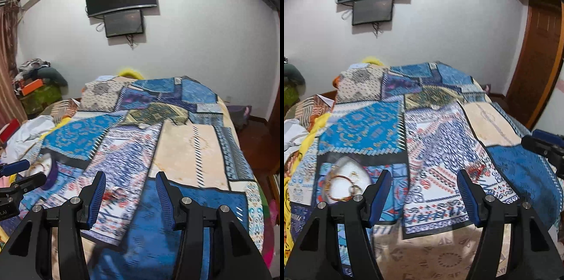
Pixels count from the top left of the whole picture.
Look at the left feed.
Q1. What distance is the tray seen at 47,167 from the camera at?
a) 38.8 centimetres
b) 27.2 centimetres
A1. b

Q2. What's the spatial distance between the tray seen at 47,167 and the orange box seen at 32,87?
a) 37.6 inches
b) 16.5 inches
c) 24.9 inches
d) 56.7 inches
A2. d

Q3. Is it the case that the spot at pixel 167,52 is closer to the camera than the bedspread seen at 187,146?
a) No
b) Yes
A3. a

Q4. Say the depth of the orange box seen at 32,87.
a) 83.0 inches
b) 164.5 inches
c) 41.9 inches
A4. c

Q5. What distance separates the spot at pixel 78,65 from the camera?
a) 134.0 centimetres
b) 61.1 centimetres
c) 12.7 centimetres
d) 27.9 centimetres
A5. a

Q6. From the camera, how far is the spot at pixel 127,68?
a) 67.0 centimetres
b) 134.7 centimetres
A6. b

